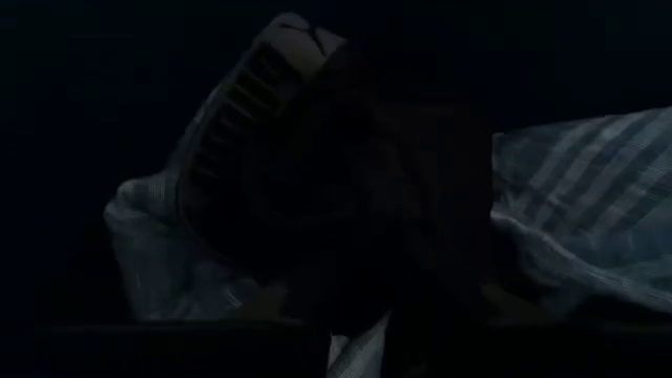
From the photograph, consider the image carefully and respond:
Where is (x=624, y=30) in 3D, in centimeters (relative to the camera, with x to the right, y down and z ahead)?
(16.8, -9.5, 19.8)

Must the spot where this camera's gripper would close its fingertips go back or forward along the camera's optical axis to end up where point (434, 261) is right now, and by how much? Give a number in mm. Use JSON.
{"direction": "back", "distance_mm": 25}

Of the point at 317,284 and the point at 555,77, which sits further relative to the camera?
the point at 555,77

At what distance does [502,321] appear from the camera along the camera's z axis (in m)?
0.056

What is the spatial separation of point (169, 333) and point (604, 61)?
27.0 cm

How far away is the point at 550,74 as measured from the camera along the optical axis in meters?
0.223

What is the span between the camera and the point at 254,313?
0.196 feet

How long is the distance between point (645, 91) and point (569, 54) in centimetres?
4.9

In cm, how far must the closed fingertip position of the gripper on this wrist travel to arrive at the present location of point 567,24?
20.4

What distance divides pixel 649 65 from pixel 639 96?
0.058 feet

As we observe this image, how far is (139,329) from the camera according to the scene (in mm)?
35

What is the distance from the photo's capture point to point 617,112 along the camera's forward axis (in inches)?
8.50

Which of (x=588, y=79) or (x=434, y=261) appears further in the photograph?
(x=588, y=79)

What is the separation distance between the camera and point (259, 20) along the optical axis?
0.205 metres

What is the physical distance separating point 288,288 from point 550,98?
0.779ft

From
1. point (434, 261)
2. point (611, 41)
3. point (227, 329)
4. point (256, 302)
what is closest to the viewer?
point (227, 329)

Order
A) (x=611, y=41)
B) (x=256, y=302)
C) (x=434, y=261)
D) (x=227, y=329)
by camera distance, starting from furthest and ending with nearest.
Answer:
1. (x=611, y=41)
2. (x=434, y=261)
3. (x=256, y=302)
4. (x=227, y=329)

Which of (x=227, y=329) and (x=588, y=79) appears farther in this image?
(x=588, y=79)

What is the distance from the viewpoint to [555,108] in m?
0.231

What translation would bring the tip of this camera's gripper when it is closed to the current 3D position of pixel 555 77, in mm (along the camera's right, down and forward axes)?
(133, -95, 113)

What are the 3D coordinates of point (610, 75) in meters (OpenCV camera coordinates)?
(0.170, -0.073, 0.211)

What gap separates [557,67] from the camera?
0.721 feet

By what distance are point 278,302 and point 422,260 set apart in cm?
3.9

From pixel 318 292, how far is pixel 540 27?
0.231 meters

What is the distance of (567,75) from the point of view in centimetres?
22.0

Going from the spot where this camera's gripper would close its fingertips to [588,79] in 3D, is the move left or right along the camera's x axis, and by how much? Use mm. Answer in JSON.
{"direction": "right", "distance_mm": 151}

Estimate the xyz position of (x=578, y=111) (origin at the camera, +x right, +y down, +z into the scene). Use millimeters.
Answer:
(161, -54, 226)
